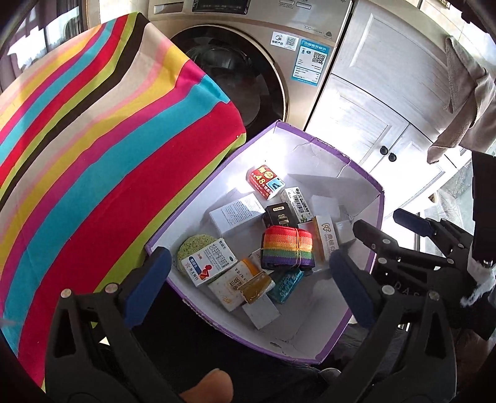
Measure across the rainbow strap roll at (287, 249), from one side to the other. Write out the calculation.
Real size ≈ 5.6 cm
Edges: (287, 226), (287, 267)
Size in pixels = 267 - 226 = 41 px
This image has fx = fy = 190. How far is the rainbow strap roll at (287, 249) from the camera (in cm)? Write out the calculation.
Distance from the camera = focal length × real size / size in pixels = 190 × 5.6 / 41 = 26.0 cm
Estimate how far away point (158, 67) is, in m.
0.257
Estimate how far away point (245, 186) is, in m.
0.366
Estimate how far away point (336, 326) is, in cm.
17.2
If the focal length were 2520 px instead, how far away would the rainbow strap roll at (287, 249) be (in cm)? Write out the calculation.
Distance from the camera = focal length × real size / size in pixels = 2520 × 5.6 / 41 = 344.2 cm
